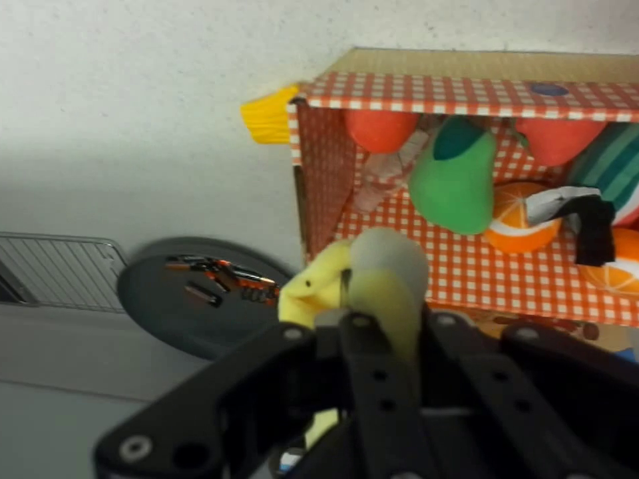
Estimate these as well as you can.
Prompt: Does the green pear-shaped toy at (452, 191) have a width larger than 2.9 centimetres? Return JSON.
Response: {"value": true}

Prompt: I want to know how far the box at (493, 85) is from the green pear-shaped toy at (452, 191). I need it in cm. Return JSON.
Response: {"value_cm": 7.7}

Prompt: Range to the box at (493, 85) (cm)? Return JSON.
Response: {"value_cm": 26.7}

